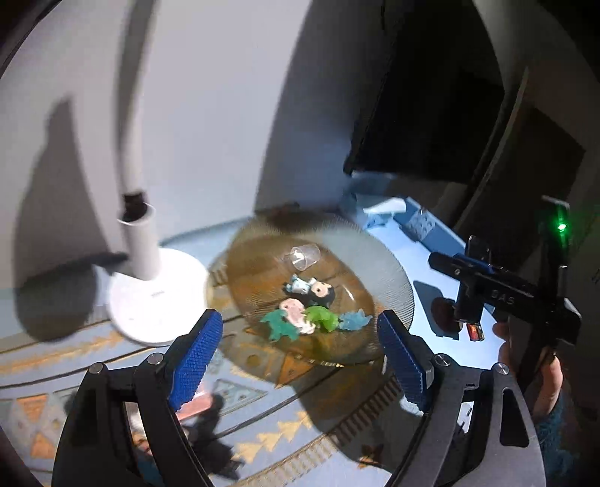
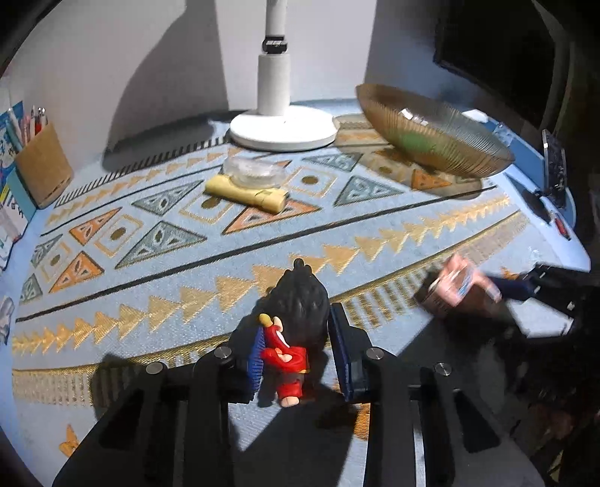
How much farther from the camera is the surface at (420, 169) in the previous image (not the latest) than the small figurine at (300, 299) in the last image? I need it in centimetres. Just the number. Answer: 34.8
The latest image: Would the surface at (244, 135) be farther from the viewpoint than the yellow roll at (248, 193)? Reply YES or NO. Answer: YES
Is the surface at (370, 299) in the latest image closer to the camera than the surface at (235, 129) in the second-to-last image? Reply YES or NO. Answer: YES
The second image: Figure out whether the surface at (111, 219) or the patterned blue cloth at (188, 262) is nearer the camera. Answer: patterned blue cloth at (188, 262)
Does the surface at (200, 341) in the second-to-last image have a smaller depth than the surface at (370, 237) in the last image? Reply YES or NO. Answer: YES
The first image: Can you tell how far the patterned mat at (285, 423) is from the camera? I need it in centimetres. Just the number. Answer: 20.4
